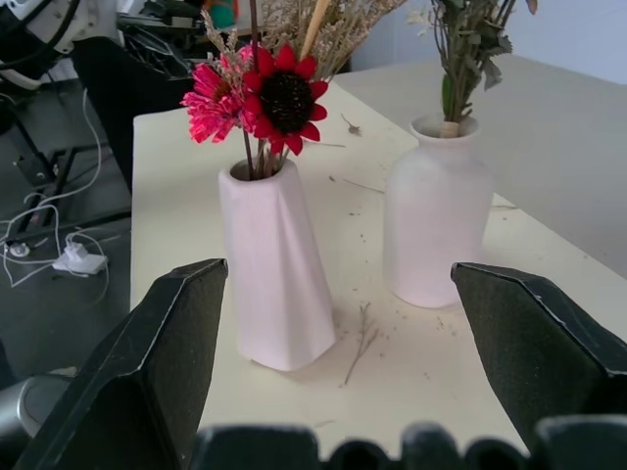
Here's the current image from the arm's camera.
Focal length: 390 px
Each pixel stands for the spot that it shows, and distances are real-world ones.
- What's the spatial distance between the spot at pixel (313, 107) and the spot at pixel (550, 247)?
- 28.3 centimeters.
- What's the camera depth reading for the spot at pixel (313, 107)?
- 19.0 centimeters.
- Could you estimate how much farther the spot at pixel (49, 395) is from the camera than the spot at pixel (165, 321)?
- 31.1 centimeters.
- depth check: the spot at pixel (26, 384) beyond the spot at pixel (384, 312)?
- Yes.
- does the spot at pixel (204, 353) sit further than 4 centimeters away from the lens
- Yes.
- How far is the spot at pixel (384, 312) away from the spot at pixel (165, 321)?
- 26.4 centimeters.
